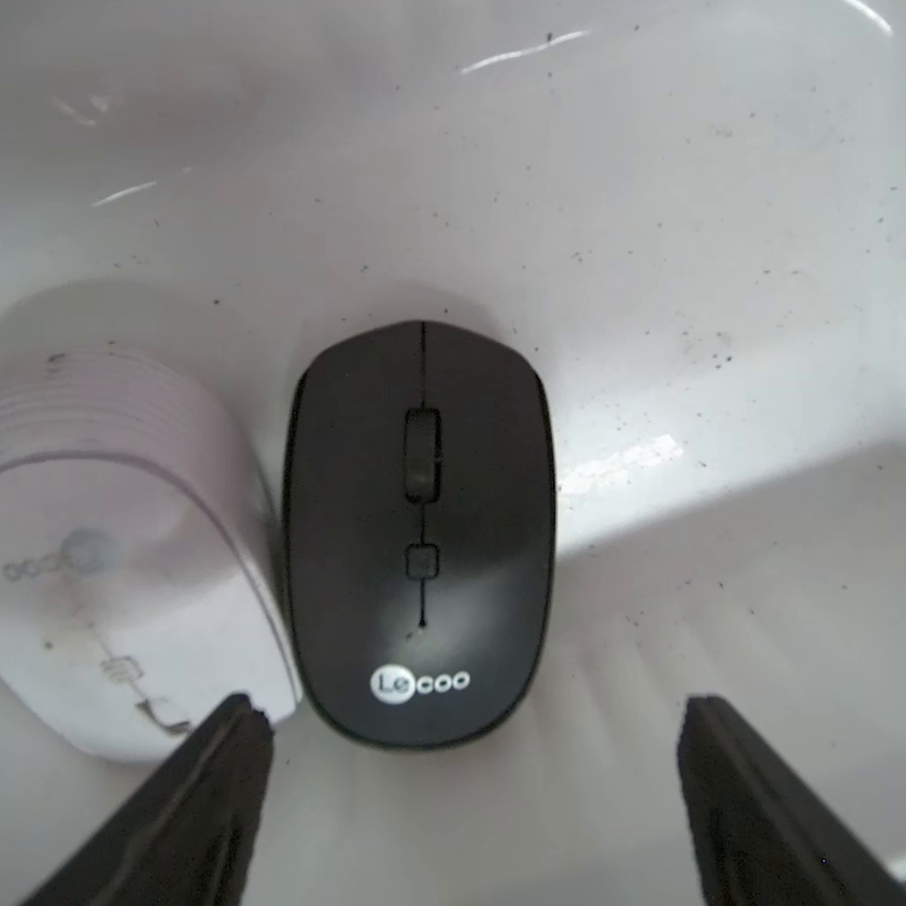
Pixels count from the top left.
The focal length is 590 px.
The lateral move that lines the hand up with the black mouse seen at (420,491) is 11 mm left.
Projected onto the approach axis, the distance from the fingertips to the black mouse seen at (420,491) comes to 33 mm.
